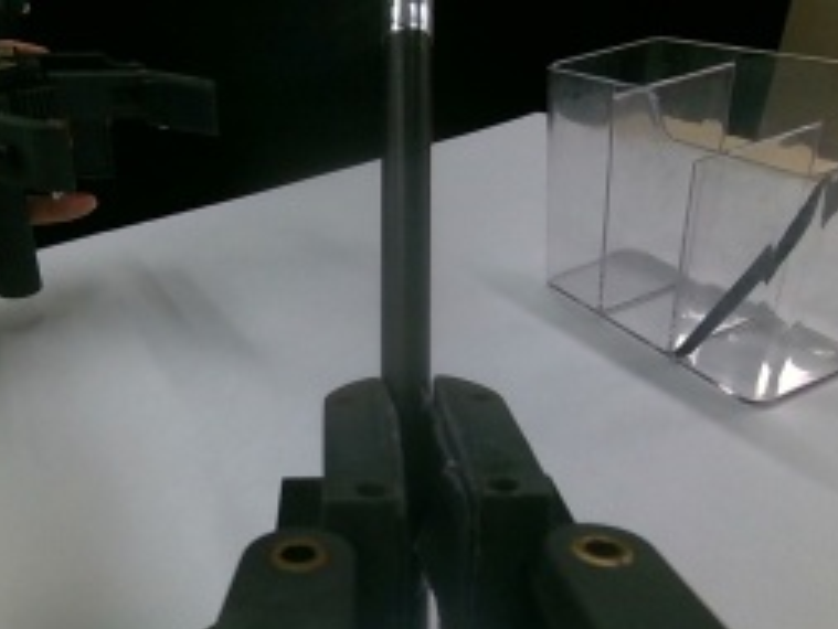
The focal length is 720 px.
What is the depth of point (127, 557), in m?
0.239
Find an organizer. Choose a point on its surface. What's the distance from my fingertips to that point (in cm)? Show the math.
Where the fingertips would meet: pixel (400, 451), depth ≈ 11.2 cm
Organizer: pixel (674, 107), depth ≈ 27.3 cm
Forward = object depth − fingertip depth = 27.3 − 11.2 = 16.1 cm
Right of the fingertips ≈ 11.8 cm
Down from the fingertips ≈ -12.0 cm
Straight-line distance = √(forward² + right² + down²) = √(16.1² + 11.8² + (-12.0)²) = 23.3 cm
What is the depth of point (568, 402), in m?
0.274
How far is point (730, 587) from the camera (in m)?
0.199
